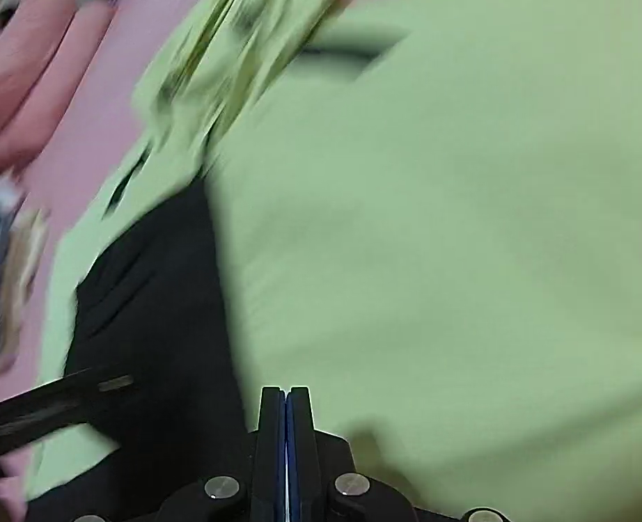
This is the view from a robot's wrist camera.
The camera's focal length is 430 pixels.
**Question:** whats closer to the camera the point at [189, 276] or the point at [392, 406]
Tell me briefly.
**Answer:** The point at [392, 406], it seems.

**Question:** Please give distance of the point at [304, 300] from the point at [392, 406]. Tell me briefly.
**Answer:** Estimated: 63 mm.

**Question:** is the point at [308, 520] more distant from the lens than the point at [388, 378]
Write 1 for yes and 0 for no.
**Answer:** 0

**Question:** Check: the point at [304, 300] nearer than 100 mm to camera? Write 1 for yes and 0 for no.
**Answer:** 0

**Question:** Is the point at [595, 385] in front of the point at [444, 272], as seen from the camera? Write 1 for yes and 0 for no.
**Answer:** 1

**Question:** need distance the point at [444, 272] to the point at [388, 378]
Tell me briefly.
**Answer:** Around 44 mm, point to point.

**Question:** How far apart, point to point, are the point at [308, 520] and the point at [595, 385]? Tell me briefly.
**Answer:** Just about 96 mm.

